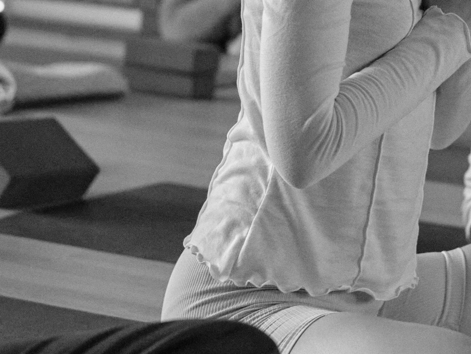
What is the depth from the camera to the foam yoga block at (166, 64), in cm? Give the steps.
Opposite edges: (124, 62), (216, 72)
True span parallel to the image plane ≈ 27.9 cm
Apparent span = √((216 - 124)² + (72 - 62)²) = 93 px
Focal length ≈ 1690 px
Depth = focal length × true span / apparent span = 1690 × 27.9 / 93 = 507.0 cm
